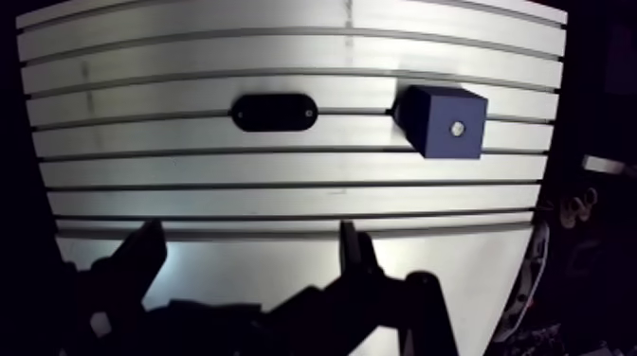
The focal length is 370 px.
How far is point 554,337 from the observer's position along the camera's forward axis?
1.954 meters

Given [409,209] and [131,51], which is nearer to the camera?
[131,51]

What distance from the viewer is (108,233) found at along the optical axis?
48.9 centimetres

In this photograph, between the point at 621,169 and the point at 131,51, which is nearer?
the point at 131,51

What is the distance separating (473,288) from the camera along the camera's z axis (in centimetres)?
57.6

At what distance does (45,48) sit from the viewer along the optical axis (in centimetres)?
37.2

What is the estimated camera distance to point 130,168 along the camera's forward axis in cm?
45.7

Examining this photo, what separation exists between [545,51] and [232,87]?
0.438 meters

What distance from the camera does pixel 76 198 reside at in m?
0.471

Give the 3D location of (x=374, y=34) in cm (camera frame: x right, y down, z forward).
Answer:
(7.4, -18.8, 41.2)

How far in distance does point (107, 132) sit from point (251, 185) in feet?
0.710

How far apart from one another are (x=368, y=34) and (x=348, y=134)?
0.428ft

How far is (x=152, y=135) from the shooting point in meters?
0.441

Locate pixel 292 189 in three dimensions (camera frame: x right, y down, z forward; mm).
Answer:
(-30, 3, 487)

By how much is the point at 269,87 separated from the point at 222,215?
0.191 meters

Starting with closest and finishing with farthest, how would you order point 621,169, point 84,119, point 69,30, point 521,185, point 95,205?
point 69,30, point 84,119, point 95,205, point 521,185, point 621,169

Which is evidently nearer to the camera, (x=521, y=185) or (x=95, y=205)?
(x=95, y=205)

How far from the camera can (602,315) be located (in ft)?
7.246

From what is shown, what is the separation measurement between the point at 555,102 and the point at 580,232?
1.907 m

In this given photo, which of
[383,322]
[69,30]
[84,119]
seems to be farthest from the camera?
[84,119]

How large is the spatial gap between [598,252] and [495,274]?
6.940 ft

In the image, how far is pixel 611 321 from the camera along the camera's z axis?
2.275 m

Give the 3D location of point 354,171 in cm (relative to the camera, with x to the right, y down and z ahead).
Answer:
(5.3, -2.1, 48.1)
